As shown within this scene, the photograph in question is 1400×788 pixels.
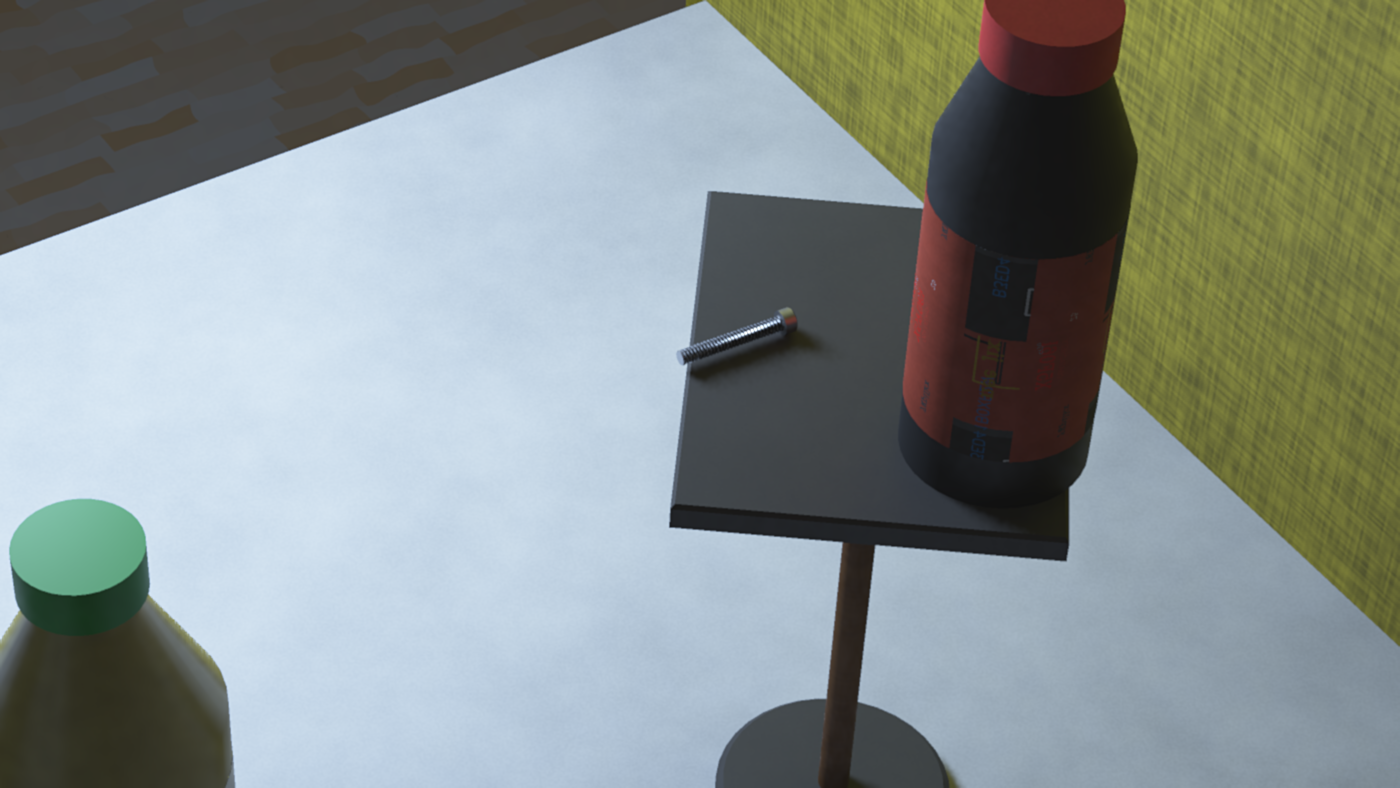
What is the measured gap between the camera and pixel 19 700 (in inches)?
30.09

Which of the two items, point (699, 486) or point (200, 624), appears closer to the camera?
point (699, 486)

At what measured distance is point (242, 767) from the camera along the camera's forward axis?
0.940 meters

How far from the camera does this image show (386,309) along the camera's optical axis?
108.1 centimetres

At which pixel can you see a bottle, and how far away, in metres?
(1019, 257), 0.739 metres

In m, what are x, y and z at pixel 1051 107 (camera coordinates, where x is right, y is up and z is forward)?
(0.074, 0.061, 0.721)

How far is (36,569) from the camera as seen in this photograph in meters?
0.747

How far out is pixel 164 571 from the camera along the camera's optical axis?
0.993m

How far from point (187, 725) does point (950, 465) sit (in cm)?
18.4

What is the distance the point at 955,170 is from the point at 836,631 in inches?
7.54

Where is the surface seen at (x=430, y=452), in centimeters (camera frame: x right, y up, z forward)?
(-8.2, -1.8, 103.4)

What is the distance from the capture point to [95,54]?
2.409m

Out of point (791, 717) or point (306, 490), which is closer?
point (791, 717)

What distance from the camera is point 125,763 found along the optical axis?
766 mm

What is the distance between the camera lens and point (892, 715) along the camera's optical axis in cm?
95.4

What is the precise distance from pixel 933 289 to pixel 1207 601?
0.275 meters

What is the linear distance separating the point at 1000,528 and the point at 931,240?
74 millimetres

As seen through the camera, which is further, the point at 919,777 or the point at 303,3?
the point at 303,3
